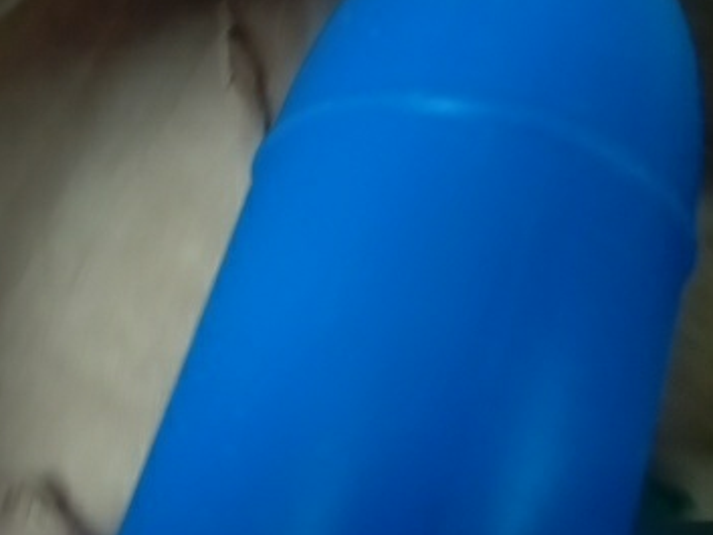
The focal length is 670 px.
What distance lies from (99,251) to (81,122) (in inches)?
1.21

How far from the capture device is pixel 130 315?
0.16 meters

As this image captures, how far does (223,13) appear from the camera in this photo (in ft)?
0.52

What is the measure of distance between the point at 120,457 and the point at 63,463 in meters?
0.01

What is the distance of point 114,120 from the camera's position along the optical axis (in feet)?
0.51

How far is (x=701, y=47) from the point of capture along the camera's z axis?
153 millimetres

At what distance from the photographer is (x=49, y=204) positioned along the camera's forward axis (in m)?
0.15

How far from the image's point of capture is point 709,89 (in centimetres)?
15.3

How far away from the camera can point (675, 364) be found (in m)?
0.15

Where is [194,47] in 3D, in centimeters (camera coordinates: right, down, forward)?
(-3.7, -5.2, 15.8)

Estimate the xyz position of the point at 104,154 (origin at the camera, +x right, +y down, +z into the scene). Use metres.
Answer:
(-0.060, -0.028, 0.156)

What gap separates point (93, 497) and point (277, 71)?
0.11 m

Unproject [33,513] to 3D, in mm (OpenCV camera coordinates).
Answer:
(-78, 60, 148)

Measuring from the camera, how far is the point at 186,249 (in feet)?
0.51

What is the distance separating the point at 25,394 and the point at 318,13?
0.11 metres

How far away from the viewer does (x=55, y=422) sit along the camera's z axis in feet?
0.51
